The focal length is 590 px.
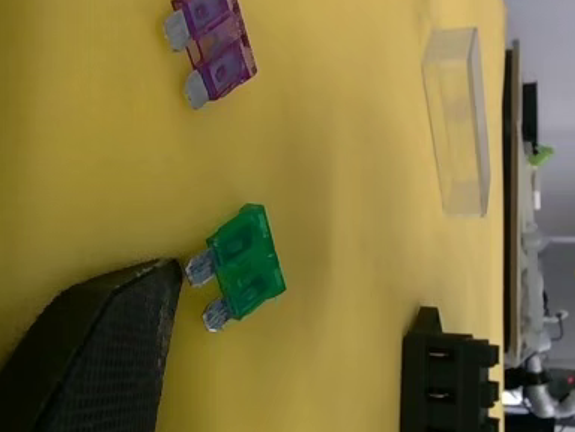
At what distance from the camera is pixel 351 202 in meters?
0.180

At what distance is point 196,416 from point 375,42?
149 mm

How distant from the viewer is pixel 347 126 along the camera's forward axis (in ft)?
0.583

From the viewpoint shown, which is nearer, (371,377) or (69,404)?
(69,404)

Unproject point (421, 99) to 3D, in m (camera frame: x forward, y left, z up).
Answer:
(0.274, -0.063, 0.055)

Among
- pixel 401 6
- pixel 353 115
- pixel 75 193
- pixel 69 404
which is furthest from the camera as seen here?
pixel 401 6

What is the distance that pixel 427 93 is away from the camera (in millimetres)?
272

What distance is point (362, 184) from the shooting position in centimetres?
19.0

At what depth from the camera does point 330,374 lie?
0.160 meters

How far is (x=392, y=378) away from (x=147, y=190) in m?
0.150

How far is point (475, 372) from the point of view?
0.698ft

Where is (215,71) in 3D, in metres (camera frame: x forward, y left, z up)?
(0.101, 0.012, 0.025)

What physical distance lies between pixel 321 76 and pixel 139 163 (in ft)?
0.256

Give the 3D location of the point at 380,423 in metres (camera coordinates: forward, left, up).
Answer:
(0.201, -0.032, -0.072)

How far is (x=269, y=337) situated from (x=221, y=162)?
0.039m

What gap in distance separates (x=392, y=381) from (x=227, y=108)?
0.457 feet

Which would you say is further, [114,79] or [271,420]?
[271,420]

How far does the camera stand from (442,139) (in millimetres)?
284

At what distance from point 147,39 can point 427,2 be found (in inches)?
9.14

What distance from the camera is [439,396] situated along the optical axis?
0.708 feet

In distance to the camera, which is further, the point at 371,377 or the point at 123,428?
the point at 371,377

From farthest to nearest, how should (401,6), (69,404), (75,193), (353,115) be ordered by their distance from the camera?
1. (401,6)
2. (353,115)
3. (75,193)
4. (69,404)

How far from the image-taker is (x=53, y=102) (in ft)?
0.262
